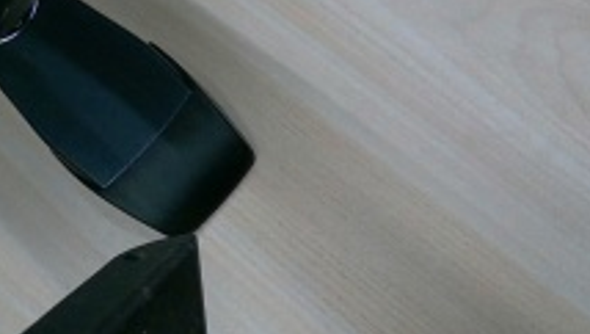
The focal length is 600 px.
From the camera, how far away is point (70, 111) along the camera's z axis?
0.21 meters

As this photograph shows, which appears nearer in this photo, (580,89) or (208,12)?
(580,89)

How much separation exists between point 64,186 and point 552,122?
16.6 centimetres

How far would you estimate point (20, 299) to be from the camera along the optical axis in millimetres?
215

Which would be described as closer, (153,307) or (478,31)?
(153,307)

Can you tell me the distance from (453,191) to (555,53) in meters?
0.06

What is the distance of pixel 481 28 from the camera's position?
194 millimetres

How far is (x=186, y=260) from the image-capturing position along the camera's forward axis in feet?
0.30

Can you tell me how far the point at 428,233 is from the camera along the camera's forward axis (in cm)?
17.5

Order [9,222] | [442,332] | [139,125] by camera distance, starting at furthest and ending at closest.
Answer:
[9,222] > [139,125] > [442,332]

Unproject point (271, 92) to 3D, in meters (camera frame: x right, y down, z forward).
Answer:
(-0.007, -0.025, 0.212)

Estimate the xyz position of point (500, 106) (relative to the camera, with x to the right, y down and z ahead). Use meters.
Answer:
(0.064, -0.019, 0.182)

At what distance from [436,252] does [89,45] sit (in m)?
0.14

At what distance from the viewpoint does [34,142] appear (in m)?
0.24

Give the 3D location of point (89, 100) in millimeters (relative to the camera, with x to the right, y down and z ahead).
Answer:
(-65, -21, 213)

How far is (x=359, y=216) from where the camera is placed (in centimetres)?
18.5

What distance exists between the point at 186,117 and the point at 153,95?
0.56 inches

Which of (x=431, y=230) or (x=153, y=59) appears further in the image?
(x=153, y=59)

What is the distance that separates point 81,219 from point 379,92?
0.11 meters

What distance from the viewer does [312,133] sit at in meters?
0.20

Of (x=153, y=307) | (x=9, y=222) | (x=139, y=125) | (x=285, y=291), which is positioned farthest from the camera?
(x=9, y=222)

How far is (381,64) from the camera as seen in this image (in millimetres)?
202

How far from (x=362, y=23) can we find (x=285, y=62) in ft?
0.10
